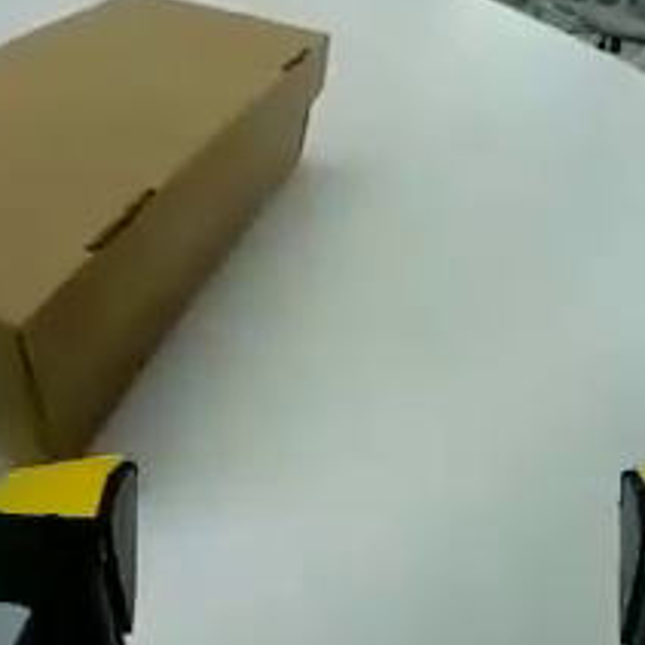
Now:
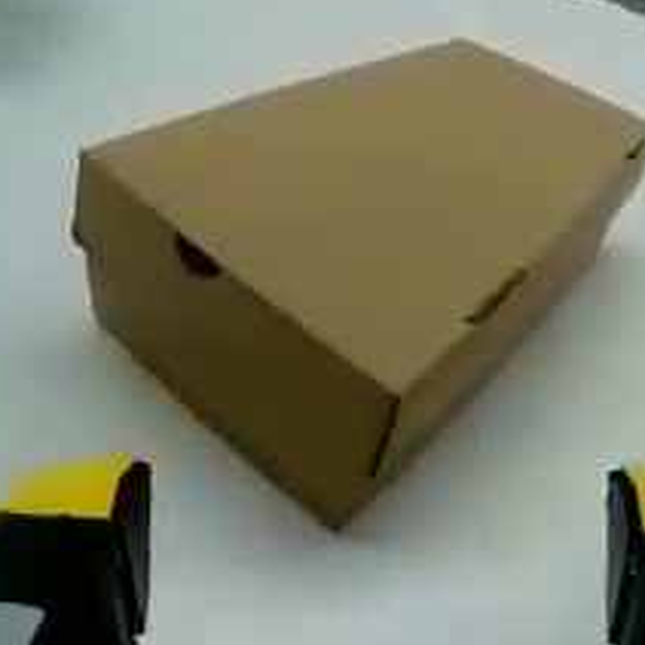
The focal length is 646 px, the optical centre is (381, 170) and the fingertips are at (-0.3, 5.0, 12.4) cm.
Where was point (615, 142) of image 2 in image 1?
[274, 56]
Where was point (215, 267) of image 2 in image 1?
out of view
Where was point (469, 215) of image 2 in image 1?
[105, 151]
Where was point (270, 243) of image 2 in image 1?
out of view
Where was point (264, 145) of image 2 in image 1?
out of view
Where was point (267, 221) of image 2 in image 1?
out of view
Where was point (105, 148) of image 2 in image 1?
out of view
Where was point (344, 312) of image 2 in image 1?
out of view
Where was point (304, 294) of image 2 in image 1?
out of view
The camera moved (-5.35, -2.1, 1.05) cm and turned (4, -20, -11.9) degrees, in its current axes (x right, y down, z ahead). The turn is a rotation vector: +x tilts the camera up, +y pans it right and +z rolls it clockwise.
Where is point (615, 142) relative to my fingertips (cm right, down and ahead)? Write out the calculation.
In image 1: (274, 56)
Lens distortion: too large to triangulate
Depth ≈ 34.5 cm
Right of the camera ≈ 13.2 cm
Down from the camera ≈ -1.6 cm
From the fingertips = (right, down, depth) − fingertips = (13.2, -1.6, 34.5) − (-0.3, 5.0, 12.4) = (13.5, -6.6, 22.1) cm
Between the fingers? no
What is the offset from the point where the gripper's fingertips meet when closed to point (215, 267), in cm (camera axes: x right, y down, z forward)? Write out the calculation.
In image 1: out of view, so can't triangulate
Depth ≈ 19.9 cm
Right of the camera ≈ -5.3 cm
Down from the camera ≈ 3.1 cm
From the fingertips = (right, down, depth) − fingertips = (-5.3, 3.1, 19.9) − (-0.3, 5.0, 12.4) = (-5.0, -1.9, 7.5) cm
Between the fingers? no
